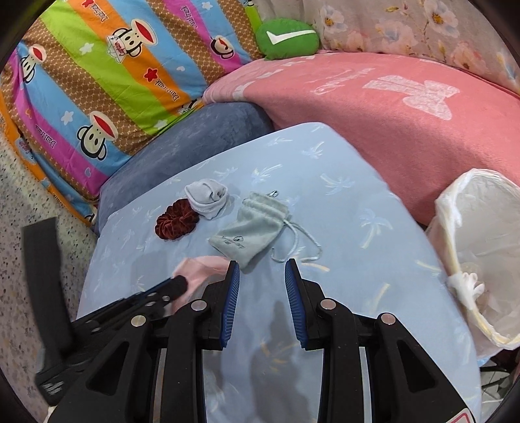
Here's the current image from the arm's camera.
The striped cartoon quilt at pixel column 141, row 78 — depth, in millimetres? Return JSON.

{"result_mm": 593}

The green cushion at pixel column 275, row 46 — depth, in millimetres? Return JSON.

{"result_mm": 796}

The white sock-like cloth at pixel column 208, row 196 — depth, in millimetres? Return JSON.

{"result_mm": 258}

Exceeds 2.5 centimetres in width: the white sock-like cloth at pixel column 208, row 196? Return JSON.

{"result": true}

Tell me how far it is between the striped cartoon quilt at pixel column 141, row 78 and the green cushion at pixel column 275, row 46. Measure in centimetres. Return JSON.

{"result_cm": 70.9}

